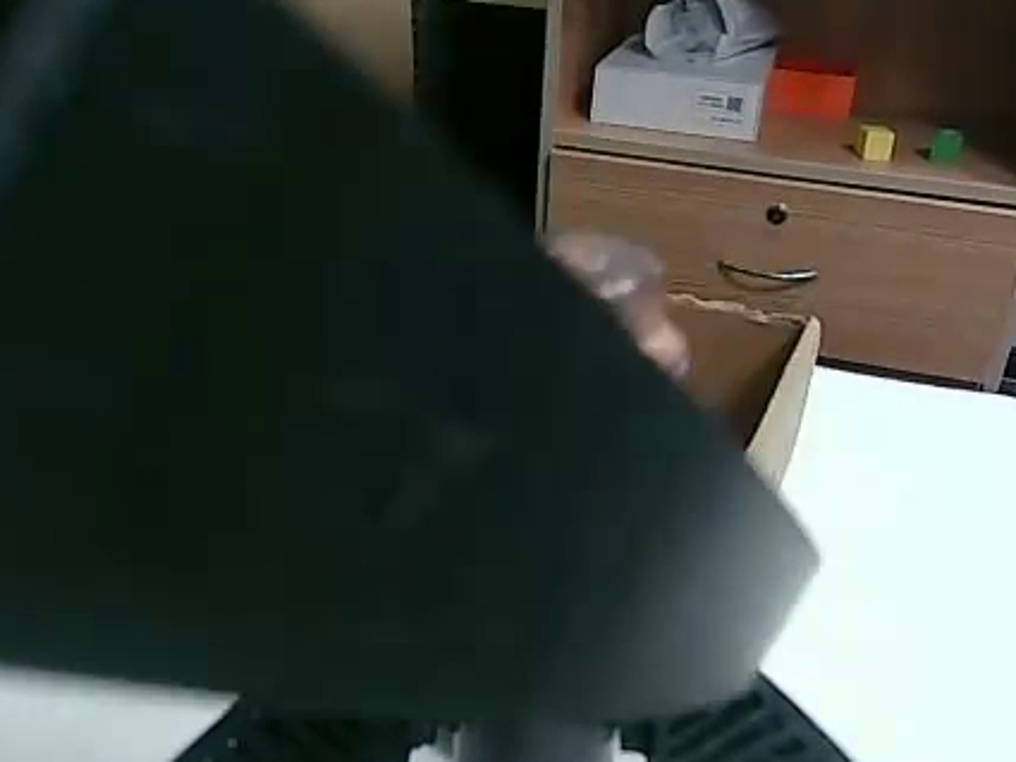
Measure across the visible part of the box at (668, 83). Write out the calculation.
Actual size ≈ 25.6 cm
Edge pixels: (597, 75), (763, 95)
Size in the image = √((763 − 597)² + (95 − 75)²) = 167 px
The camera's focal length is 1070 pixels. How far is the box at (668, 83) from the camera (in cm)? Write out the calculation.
Distance = focal length × actual size ÷ size in the image = 1070 × 25.6 ÷ 167 = 164.0 cm
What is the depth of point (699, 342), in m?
0.454
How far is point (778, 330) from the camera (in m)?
0.438
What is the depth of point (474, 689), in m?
0.075
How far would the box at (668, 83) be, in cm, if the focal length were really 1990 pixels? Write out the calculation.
Distance = focal length × actual size ÷ size in the image = 1990 × 25.6 ÷ 167 = 305.1 cm
